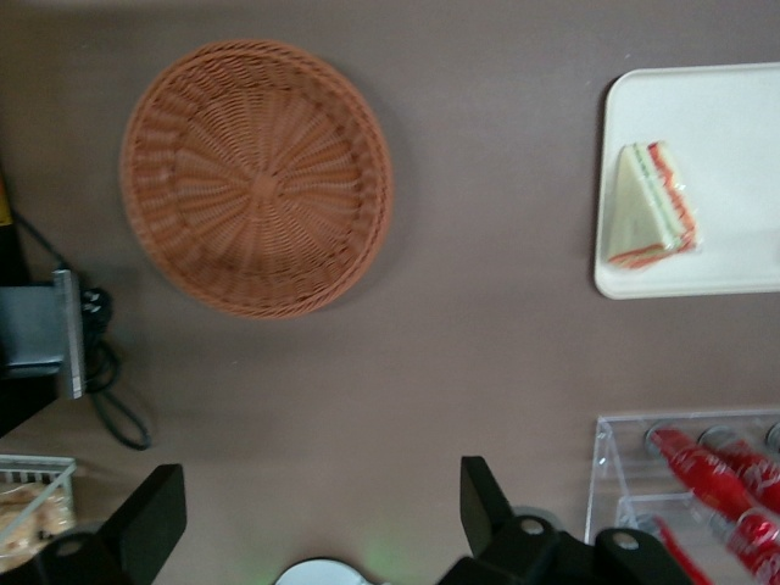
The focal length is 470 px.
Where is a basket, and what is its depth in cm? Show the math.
Location: (258, 182)
Endpoints: (256, 40), (256, 317)
Apparent span = 317 - 40 = 277 px
Real span ≈ 29.2 cm
Depth = focal length · real span / apparent span = 470 · 29.2 / 277 = 49.5 cm
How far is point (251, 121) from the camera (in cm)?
52.7
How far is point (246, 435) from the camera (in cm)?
65.1
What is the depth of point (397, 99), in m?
0.54
